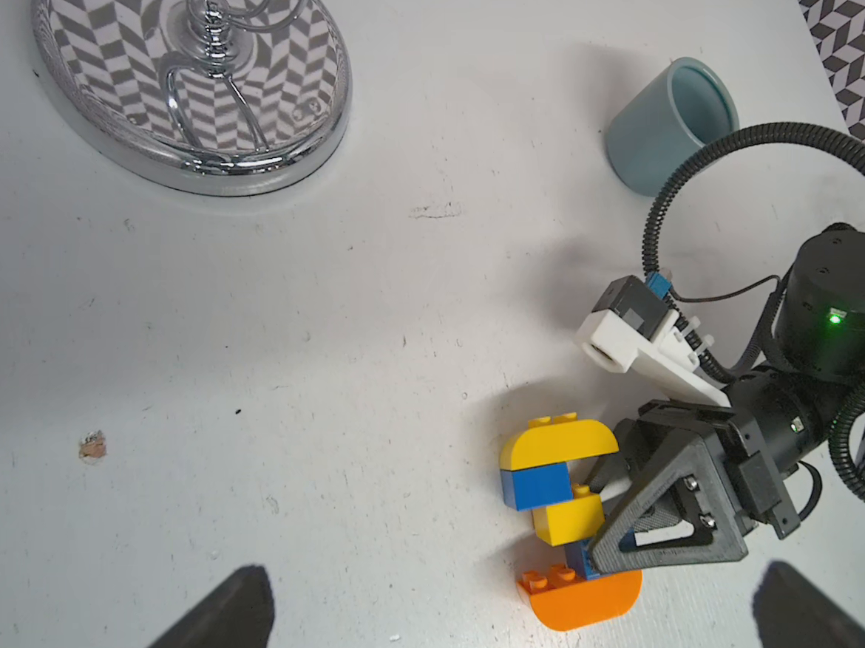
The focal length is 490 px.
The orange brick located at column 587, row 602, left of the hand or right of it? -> Right, I think.
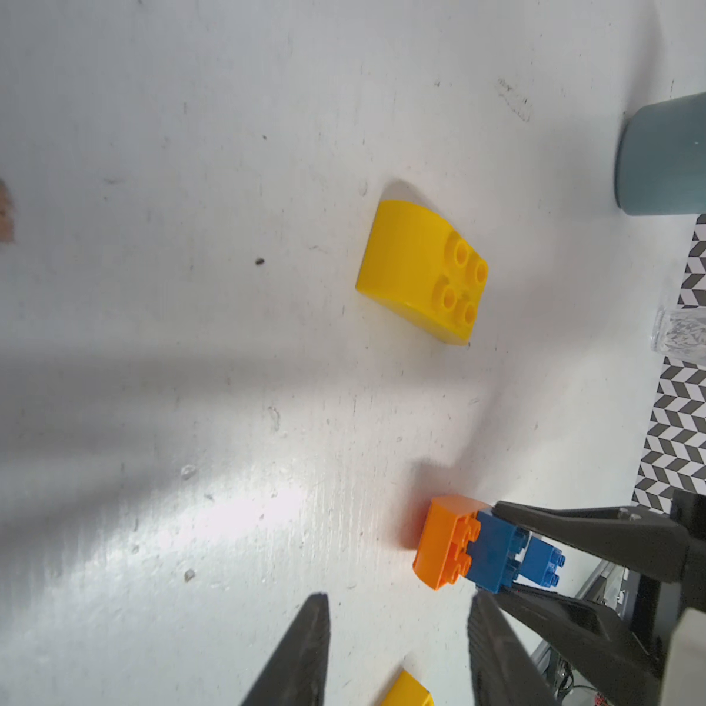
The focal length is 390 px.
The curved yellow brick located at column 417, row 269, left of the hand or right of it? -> Right, I think.
